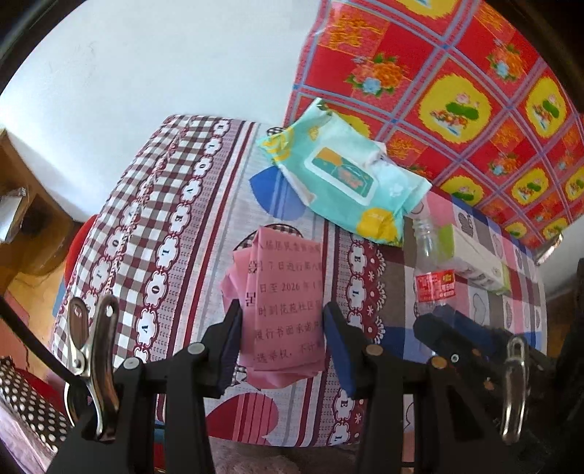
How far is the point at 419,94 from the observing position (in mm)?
202

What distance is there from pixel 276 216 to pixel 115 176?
520 mm

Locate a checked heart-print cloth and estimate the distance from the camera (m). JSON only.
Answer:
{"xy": [164, 237], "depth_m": 0.212}

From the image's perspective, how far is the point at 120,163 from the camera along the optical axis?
1.360 ft

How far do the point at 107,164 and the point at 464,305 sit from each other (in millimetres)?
805

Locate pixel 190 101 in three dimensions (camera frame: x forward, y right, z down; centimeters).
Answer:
(27.3, -14.5, -23.0)

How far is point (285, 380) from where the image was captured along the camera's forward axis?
10.5 cm

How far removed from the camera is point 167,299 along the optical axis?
7.43 inches

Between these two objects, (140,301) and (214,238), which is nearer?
(140,301)

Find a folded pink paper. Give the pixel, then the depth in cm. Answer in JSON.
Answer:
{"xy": [288, 291], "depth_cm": 11.4}

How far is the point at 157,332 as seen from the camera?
17.4cm

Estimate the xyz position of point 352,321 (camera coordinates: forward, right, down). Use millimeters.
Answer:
(215, 72, 75)

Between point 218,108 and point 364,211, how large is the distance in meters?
0.264

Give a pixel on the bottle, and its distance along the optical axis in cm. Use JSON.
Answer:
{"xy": [434, 280], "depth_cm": 12.1}

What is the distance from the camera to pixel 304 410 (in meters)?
0.170

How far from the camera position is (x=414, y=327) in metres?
0.123

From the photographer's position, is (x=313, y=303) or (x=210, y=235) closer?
(x=313, y=303)

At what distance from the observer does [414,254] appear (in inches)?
10.44

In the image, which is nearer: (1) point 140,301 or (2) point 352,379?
(2) point 352,379

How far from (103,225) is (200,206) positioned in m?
0.126
